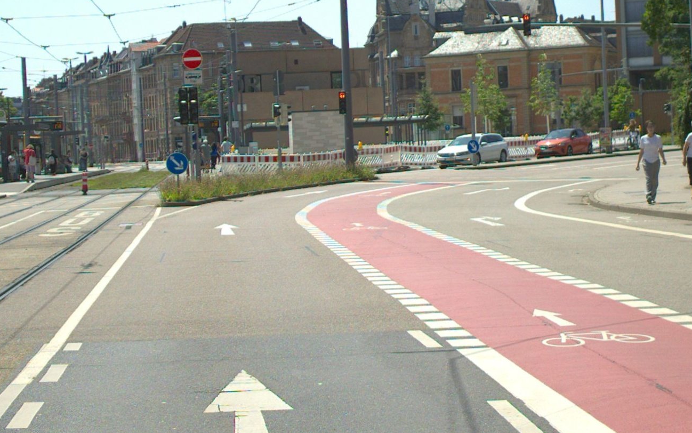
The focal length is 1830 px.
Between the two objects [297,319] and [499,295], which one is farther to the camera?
[499,295]

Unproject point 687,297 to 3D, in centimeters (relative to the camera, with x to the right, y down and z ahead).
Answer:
(311, 74, 1667)

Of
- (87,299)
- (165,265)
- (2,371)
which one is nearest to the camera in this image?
(2,371)

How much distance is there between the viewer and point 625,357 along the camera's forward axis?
12.4 metres

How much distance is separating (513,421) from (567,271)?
10979 mm

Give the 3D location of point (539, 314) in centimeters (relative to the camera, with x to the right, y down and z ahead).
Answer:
(166, 83, 1562)

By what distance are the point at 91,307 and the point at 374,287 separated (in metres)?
3.06

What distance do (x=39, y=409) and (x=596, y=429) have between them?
331cm

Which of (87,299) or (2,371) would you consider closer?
(2,371)

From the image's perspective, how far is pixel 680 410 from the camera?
10035 mm

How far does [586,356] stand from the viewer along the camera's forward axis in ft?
41.0

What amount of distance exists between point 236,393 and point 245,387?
0.99 feet

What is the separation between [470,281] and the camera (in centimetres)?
1923

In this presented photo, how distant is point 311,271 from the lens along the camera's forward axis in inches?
868

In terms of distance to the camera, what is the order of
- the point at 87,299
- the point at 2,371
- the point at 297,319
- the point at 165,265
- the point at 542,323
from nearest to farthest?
the point at 2,371
the point at 542,323
the point at 297,319
the point at 87,299
the point at 165,265

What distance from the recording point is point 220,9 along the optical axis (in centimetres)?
5332

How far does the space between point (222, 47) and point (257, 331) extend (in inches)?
1539

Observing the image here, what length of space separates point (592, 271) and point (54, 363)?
889cm

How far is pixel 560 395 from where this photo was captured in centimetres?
1067

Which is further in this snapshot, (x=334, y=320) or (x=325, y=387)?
(x=334, y=320)

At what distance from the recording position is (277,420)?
395 inches

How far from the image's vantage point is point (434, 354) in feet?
42.4

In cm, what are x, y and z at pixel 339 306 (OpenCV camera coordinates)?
(-6, 83, 1690)
